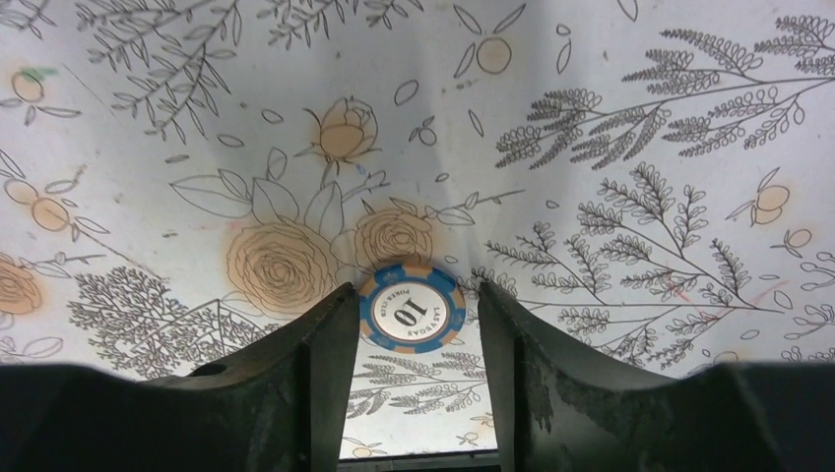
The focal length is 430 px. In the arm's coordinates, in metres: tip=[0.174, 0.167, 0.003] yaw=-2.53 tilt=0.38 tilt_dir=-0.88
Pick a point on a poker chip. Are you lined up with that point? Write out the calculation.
Poker chip: at (413, 312)
Where the gripper would land: (419, 293)
Gap right in the image ≈ -0.002 m
Gap up in the image ≈ -0.008 m
Image right, in the arm's axes = (cos(yaw), sin(yaw)) = (cos(-2.53), sin(-2.53)) = (-0.819, -0.574)
Image up, in the arm's axes = (-sin(yaw), cos(yaw)) = (0.574, -0.819)
Move = gap right · image right + gap up · image up = -0.002 · (-0.819, -0.574) + (-0.008) · (0.574, -0.819) = (-0.003, 0.008) m
Target = tip + move = (0.174, 0.167) + (-0.003, 0.008) = (0.171, 0.175) m
Length of the move = √((-0.003)² + 0.008²) = 0.009 m
Lined up (within 0.02 m)? 0.009 < 0.02, so yes
